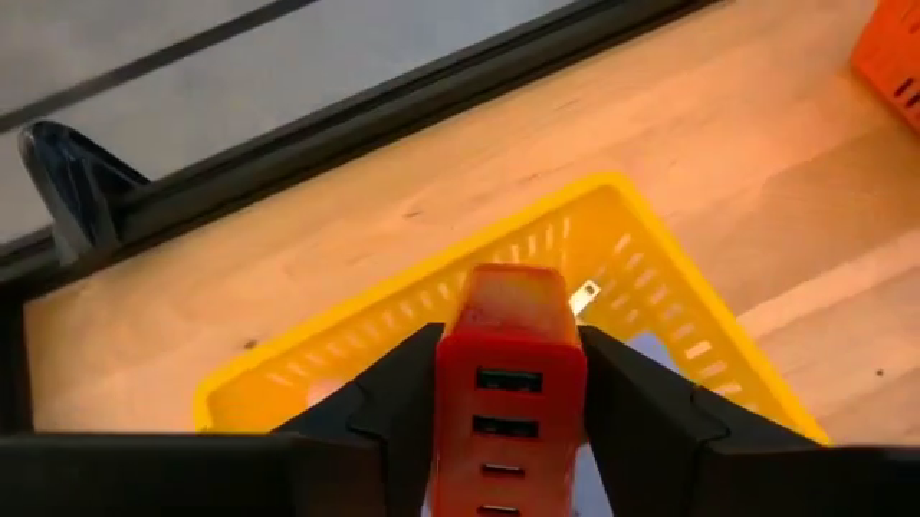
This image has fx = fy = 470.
toward the red block at (x=508, y=376), the camera-relative depth direction for the yellow tray at (x=653, y=287): closer
For the yellow tray at (x=653, y=287) to get to the red block at (x=508, y=376), it must be dragged across the image to the left.
In image terms, the vertical direction the red block at (x=508, y=376) must move to reach the yellow tray at (x=653, y=287) is up.
